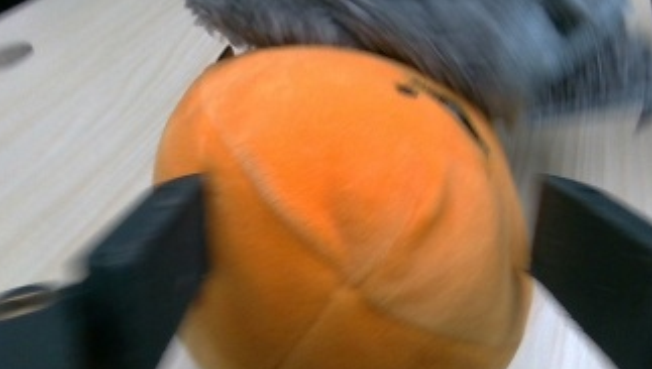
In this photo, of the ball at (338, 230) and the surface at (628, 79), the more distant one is the surface at (628, 79).
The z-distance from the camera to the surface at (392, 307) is 8 centimeters.
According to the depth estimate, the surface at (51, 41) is 40 centimeters from the camera.
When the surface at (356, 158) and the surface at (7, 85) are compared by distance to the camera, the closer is the surface at (356, 158).
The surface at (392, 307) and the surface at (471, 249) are 2 centimeters apart.
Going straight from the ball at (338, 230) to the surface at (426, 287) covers 2 centimeters.
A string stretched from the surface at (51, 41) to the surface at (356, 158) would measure 43 centimeters.
